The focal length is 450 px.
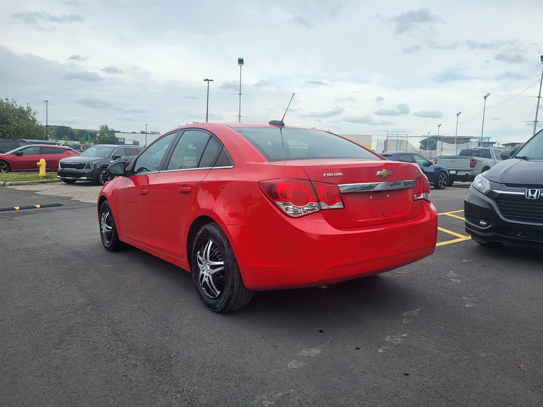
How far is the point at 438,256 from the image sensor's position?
5.54 m

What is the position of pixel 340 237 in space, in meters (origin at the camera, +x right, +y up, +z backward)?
(0.48, -0.24, -3.11)

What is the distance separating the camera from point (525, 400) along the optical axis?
7.75 ft

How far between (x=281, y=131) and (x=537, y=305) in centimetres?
269

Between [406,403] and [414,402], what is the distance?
0.15 feet

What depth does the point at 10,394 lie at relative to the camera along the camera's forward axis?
2424 millimetres

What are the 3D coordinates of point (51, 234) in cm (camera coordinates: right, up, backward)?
(-337, -48, -688)

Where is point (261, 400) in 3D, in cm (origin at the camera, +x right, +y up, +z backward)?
(-5, -104, -238)

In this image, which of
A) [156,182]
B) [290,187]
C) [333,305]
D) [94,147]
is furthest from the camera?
[94,147]

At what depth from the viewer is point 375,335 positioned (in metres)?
3.18

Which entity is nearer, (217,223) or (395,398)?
(395,398)

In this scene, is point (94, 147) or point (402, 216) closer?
point (402, 216)

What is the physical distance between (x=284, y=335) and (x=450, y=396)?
3.87 ft

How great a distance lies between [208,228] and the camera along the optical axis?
3.57m

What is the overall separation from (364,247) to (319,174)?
24.5 inches

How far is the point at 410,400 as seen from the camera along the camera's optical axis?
7.77ft

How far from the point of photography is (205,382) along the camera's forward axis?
101 inches

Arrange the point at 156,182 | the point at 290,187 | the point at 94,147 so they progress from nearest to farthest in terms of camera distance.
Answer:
the point at 290,187, the point at 156,182, the point at 94,147

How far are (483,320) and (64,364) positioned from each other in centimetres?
299

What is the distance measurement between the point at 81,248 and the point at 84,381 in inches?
147

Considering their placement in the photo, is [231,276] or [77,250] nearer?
[231,276]

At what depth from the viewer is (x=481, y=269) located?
4984mm

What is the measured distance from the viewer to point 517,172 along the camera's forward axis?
5.30 metres
